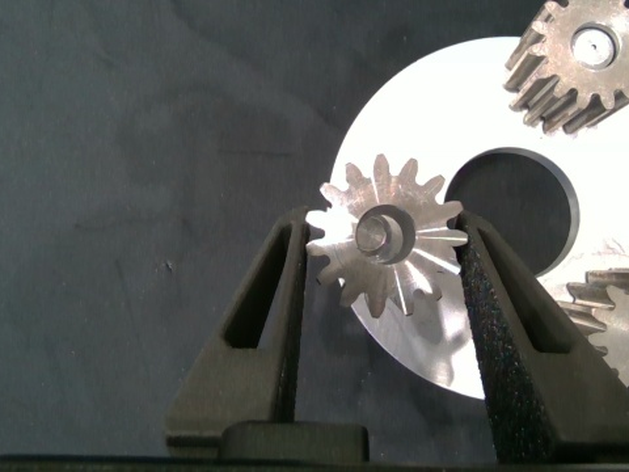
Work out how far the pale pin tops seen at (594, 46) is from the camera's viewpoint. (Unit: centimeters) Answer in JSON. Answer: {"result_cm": 13.1}
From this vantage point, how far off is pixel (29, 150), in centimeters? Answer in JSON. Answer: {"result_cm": 18.8}
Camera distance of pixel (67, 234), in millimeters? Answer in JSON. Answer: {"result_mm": 183}
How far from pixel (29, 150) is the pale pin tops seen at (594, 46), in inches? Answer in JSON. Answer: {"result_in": 8.7}
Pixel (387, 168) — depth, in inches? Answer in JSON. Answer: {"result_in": 4.3}
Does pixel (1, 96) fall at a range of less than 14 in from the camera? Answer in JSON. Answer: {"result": true}
